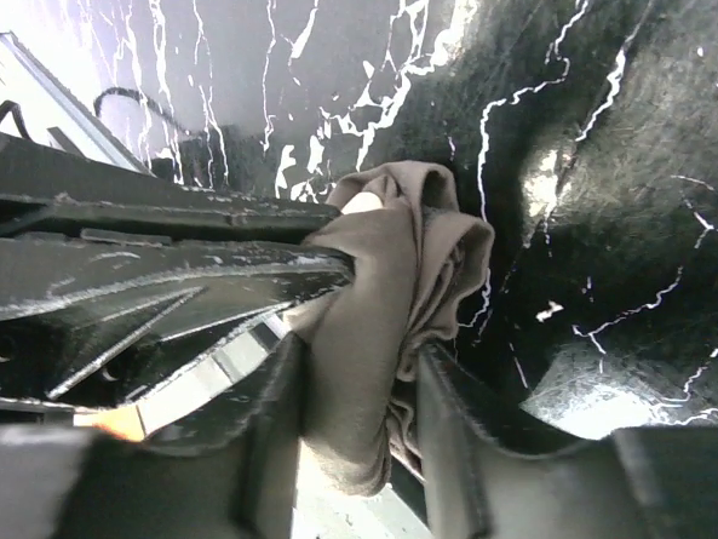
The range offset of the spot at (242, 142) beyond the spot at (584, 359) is 9 centimetres.
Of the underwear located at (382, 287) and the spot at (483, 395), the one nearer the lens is the spot at (483, 395).
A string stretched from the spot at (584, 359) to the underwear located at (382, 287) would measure 6 centimetres.
